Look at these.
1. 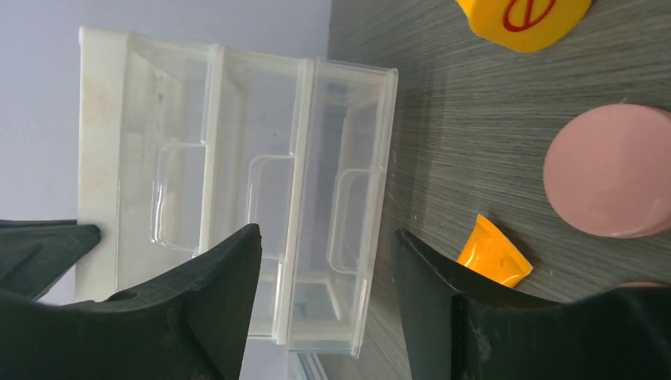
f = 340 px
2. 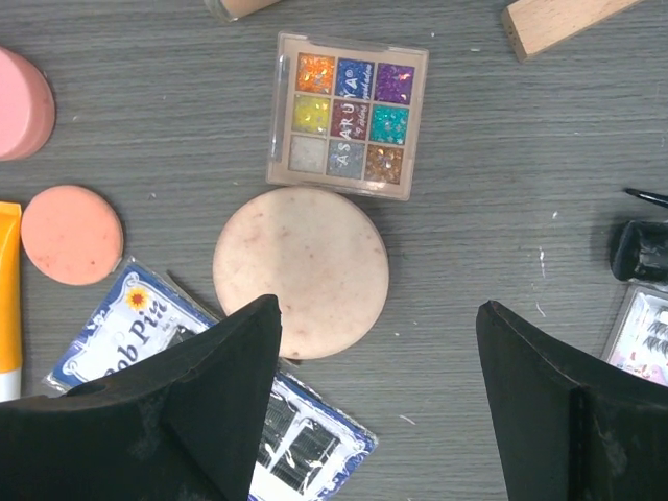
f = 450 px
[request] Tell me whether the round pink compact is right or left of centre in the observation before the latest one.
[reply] right
